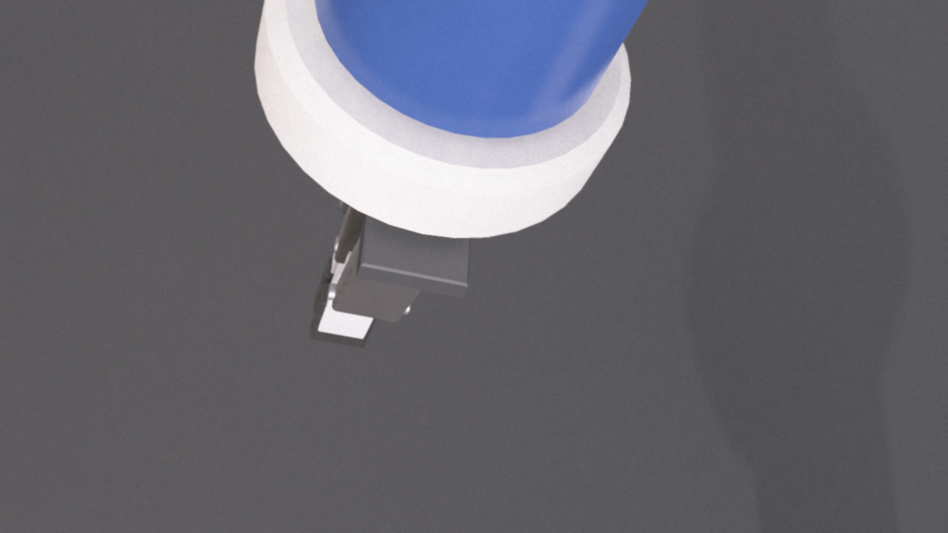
Is distance camera to the point at (281,44) smaller than 10 centimeters? Answer: nope
How much more distant from the viewpoint is the point at (396,290) than the point at (630,15)? Answer: 6.9 centimeters
camera to the point at (309,189) longer than camera to the point at (342,70)? Answer: yep
Give me the difference in range between the point at (461,135) and the point at (478,4), the first being farther. Answer: 3.4 centimeters
Between the point at (309,189) and the point at (396,290), how far is it? Answer: 51.5 centimeters
How far is the point at (630,15) located from the point at (478,4)? Answer: 3.2 centimeters
